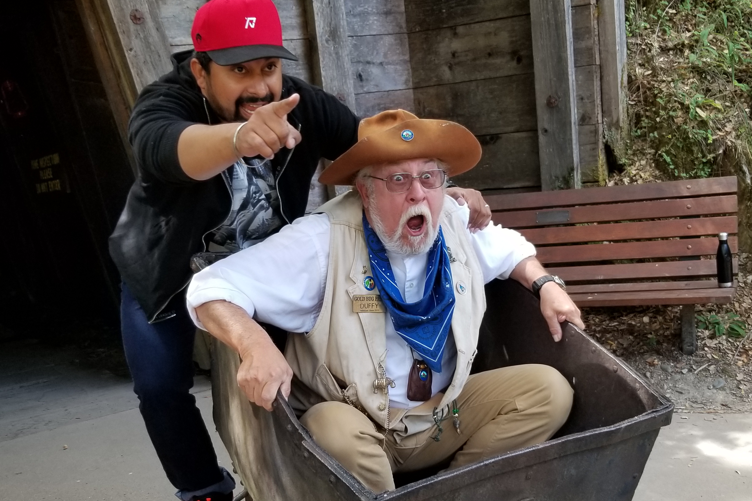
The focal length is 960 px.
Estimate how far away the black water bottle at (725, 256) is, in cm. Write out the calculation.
Opposite edges: (723, 232), (725, 287)
Real size: about 30.5 cm
Size in the image = sqrt((725 - 723)^2 + (287 - 232)^2) = 55 px
Distance from the camera = focal length * real size / size in the image = 960 * 30.5 / 55 = 532.4 cm
